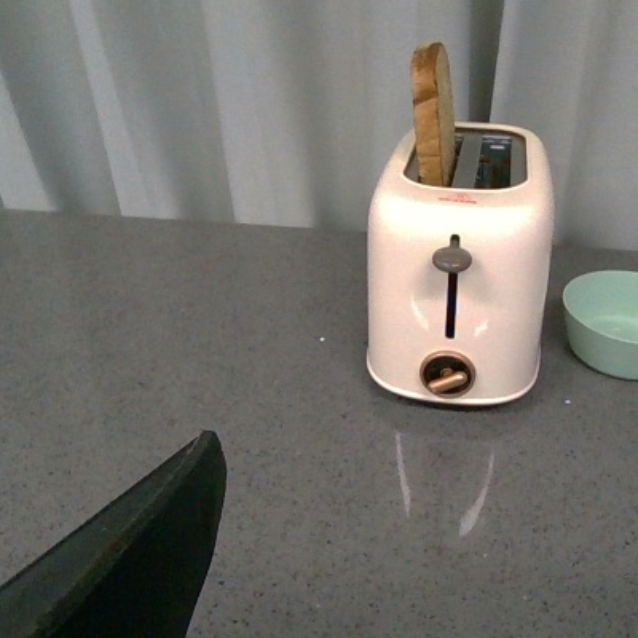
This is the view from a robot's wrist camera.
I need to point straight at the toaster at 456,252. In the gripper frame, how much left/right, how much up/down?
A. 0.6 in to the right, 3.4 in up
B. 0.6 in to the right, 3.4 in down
B
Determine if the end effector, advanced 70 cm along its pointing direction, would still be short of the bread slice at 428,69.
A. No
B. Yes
A
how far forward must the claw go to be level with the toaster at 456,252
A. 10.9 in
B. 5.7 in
A
